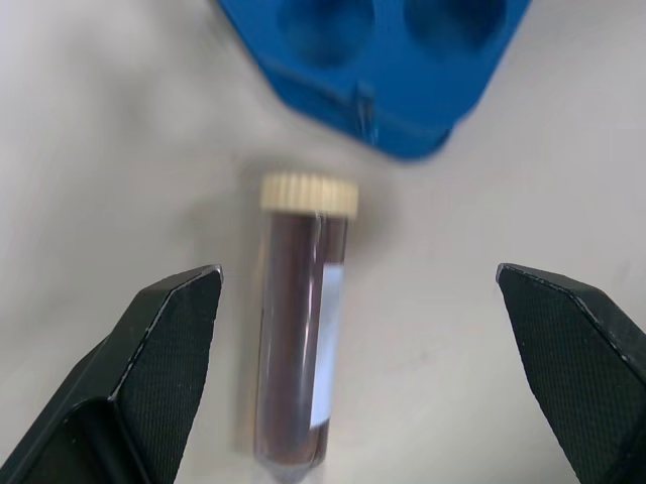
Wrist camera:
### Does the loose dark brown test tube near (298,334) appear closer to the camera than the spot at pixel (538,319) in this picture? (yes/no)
No.

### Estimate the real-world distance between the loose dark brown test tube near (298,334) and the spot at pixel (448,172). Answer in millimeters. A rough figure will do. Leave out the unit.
82

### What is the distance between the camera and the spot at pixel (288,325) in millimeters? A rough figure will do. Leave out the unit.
139

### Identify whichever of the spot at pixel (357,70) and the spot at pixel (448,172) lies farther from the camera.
spot at pixel (448,172)

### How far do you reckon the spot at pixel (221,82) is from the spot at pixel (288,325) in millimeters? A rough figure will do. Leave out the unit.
97

